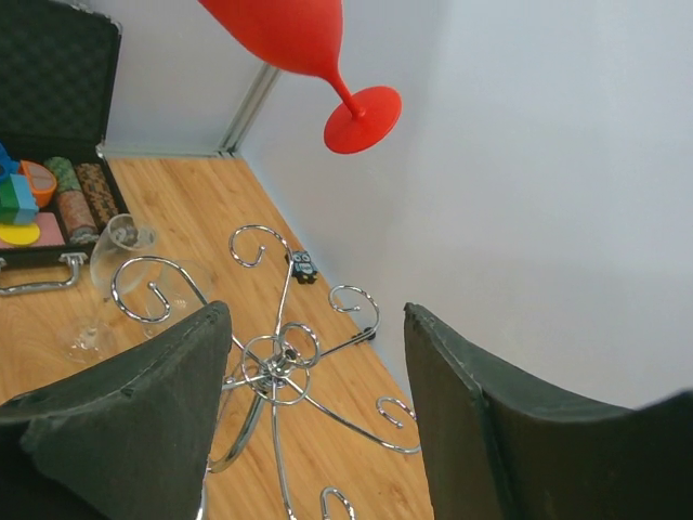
By my estimate, the spot at (101,384) is eight centimetres from the camera.
From the camera's viewpoint, the farther of the spot at (178,419) and the spot at (611,156) is the spot at (611,156).
For the spot at (208,275) versus the spot at (537,88), the deeper object is the spot at (208,275).
Measured from the camera, the spot at (91,96) is seventy-two centimetres away.
Seen from the camera, the spot at (37,126) lies at a depth of sixty-nine centimetres.
A straight line from the spot at (178,419) to the spot at (101,384) would be two centimetres long.
